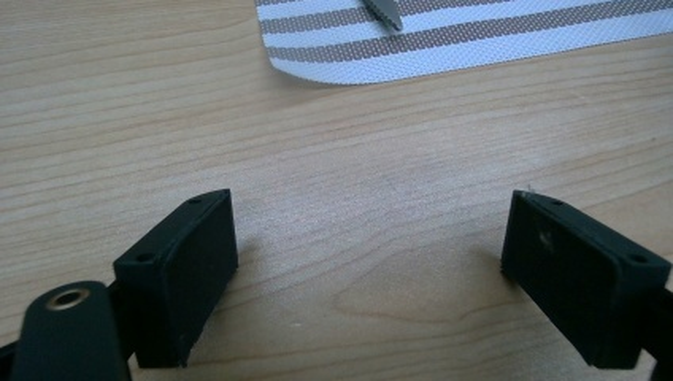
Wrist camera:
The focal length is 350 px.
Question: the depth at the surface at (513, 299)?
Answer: 9.9 centimeters

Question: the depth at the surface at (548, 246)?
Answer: 7.4 centimeters

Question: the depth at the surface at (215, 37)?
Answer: 15.0 centimeters

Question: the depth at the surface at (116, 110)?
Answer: 13.1 centimeters

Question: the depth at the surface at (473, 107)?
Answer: 13.2 centimeters

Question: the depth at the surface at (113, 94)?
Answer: 13.4 centimeters

